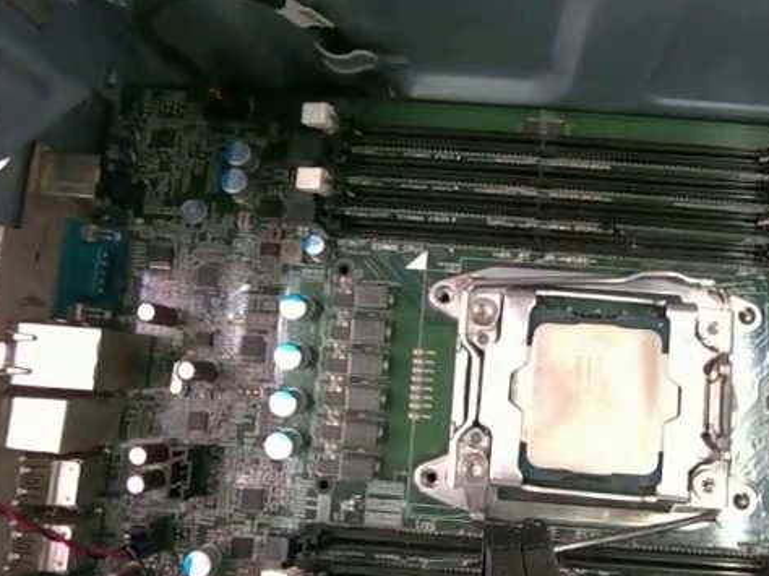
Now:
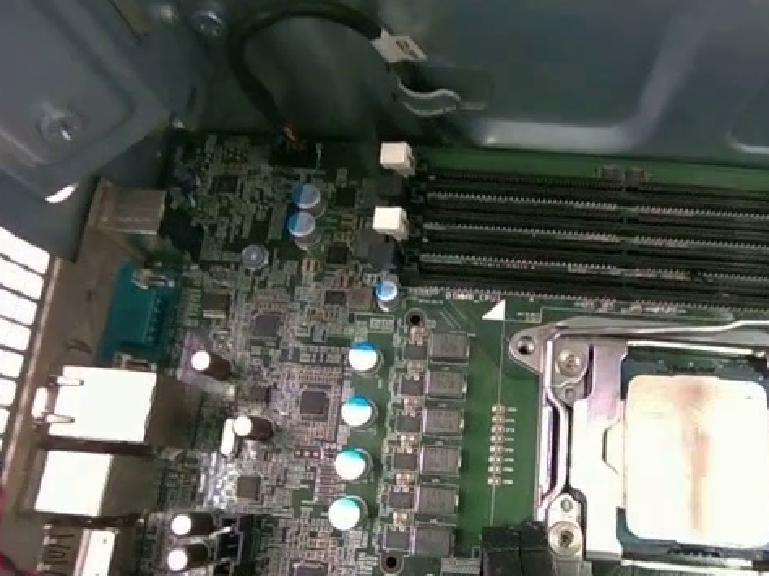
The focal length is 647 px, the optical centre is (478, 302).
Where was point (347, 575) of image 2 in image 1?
[286, 495]
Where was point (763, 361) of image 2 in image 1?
[663, 309]
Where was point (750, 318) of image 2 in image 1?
[654, 269]
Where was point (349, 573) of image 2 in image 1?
[288, 494]
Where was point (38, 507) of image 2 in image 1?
[8, 444]
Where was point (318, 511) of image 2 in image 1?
[259, 442]
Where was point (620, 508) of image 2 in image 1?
[522, 441]
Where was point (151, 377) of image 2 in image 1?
[96, 332]
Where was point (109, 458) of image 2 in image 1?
[65, 403]
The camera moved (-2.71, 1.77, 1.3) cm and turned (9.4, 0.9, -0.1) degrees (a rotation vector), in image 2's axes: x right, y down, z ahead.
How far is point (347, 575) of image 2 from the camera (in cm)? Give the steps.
In image 1: (286, 495)
Lens distortion: small
With the camera's turn undone = (286, 495) rotated by (-9.4, -0.9, 0.1) degrees = (261, 619)
Shift in x = 261 - 347 = -86 px
Pixels from centre = 261 - 478 = -217 px
Depth = (focal length × move right - pixels from centre × move ahead) / shift = (647 × (-2.71) - (-217) × 1.3) / (-86) = (-1753.37 - (-282.1)) / (-86) = -1471.27 / (-86) = 17.1 cm
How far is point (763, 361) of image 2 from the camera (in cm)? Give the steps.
In image 1: (663, 309)
Lens distortion: small
With the camera's turn undone = (663, 309) rotated by (-9.4, -0.9, 0.1) degrees = (655, 416)
Shift in x = 655 - 763 = -108 px
Pixels from centre = 655 - 478 = 177 px
Depth = (focal length × move right - pixels from centre × move ahead) / shift = (647 × (-2.71) - 177 × 1.3) / (-108) = (-1753.37 - 230.1) / (-108) = -1983.47 / (-108) = 18.4 cm
